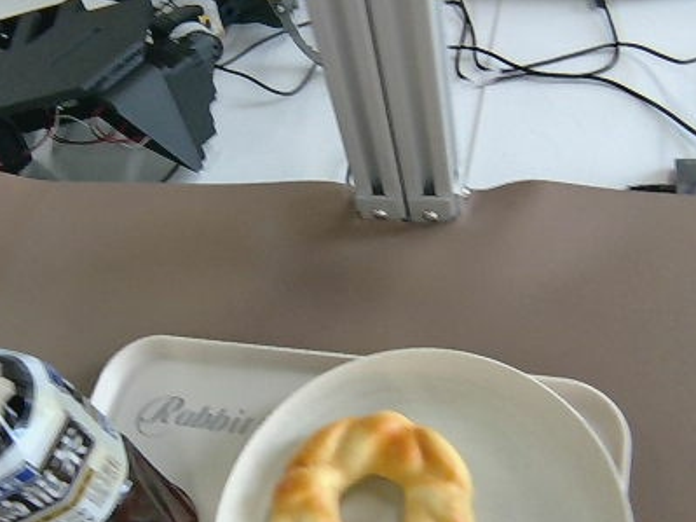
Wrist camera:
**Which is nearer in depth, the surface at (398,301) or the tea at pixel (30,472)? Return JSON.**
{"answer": "tea at pixel (30,472)"}

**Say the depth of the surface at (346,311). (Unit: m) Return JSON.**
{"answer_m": 0.506}

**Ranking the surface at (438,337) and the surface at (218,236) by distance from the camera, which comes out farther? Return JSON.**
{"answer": "surface at (218,236)"}

